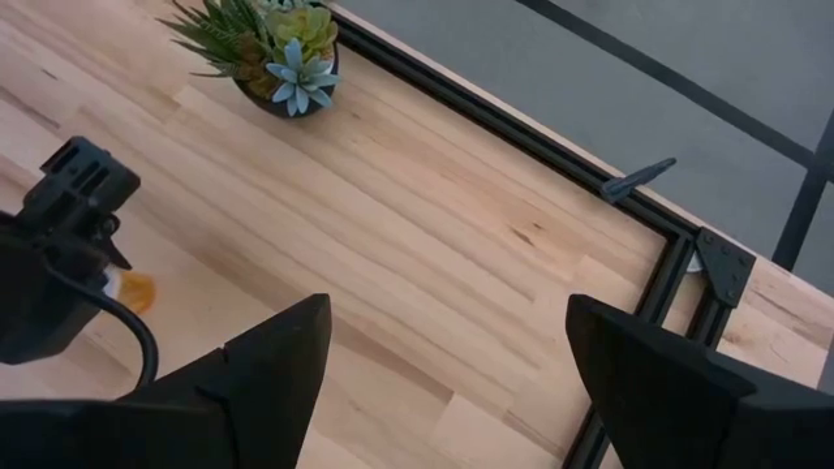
How far forward, along the gripper's axis, is the plant located at [305, 77] from the tips of the jaws? Measure in centimetres. Format: JSON
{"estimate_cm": 29.7}
lateral/vertical alignment correction for the plant located at [305, 77]
Measure in centimetres. Format: JSON Use signs: + is right and up.
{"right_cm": -10.4, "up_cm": 5.8}
